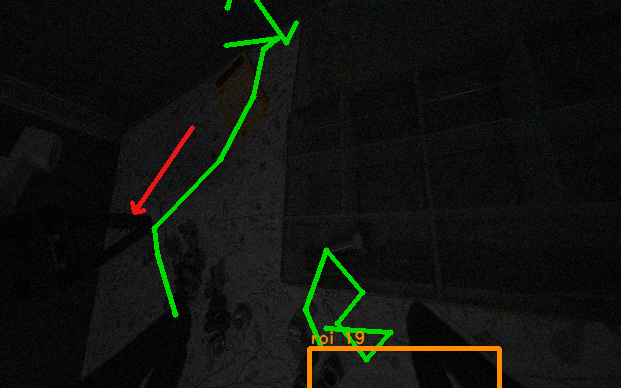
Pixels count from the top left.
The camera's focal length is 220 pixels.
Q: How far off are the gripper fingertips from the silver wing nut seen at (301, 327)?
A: Approximately 18.3cm.
